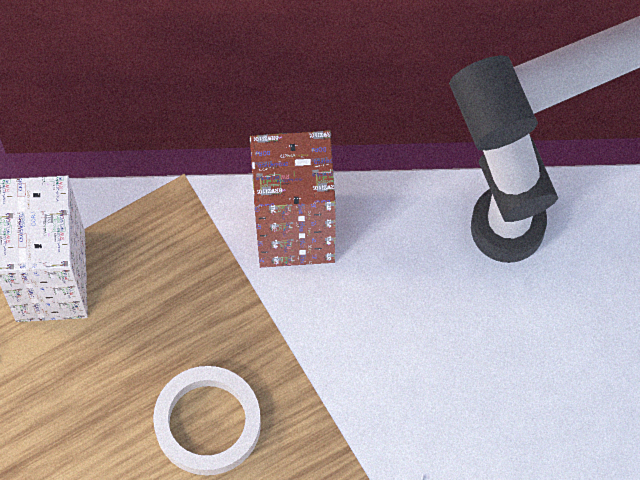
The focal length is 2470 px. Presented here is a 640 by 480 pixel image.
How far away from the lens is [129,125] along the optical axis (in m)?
3.079

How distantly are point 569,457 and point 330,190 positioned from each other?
36.8 cm

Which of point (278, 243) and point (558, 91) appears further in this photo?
point (278, 243)

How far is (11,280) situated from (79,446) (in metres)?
0.197

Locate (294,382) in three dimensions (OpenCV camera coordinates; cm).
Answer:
(-2.5, 14.1, 244.7)

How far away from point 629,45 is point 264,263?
1.481ft

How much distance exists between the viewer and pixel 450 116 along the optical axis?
3.077 meters

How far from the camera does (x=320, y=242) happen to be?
7.935ft

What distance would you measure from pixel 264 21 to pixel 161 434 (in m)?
0.579

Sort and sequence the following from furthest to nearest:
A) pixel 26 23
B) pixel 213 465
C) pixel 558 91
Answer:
pixel 26 23 → pixel 213 465 → pixel 558 91

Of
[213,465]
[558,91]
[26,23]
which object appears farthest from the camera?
[26,23]

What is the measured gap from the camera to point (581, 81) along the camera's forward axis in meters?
2.188

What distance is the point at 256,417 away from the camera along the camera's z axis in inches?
94.93

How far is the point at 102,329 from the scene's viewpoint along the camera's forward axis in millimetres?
2464

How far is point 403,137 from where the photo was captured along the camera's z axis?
3.144 m

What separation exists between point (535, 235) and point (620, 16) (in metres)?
0.432

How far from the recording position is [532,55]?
289.3cm

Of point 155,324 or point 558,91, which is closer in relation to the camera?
point 558,91

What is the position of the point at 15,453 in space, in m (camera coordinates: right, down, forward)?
(-0.299, 0.210, 2.425)

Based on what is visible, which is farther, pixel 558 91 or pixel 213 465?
pixel 213 465

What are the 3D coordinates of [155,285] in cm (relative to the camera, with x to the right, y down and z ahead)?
(-16.5, 4.6, 247.8)

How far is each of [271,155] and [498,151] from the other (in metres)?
0.243

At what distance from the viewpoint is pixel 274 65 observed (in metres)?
2.902
